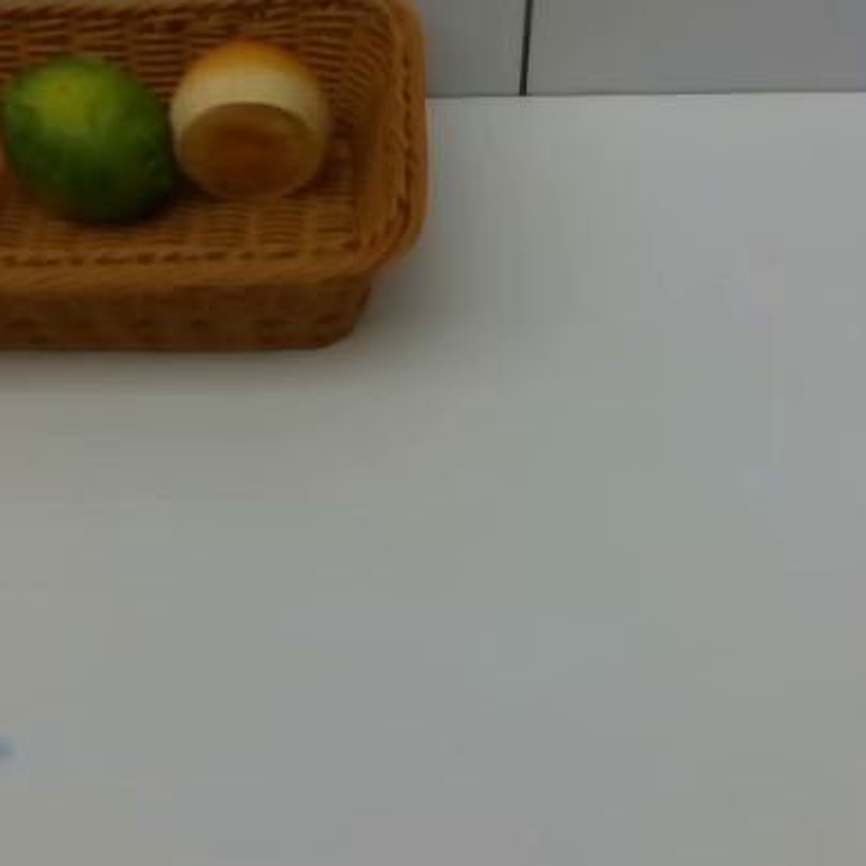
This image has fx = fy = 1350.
Along the tool axis, the tan basket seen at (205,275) sits beyond the tool tip by 38.4 cm.
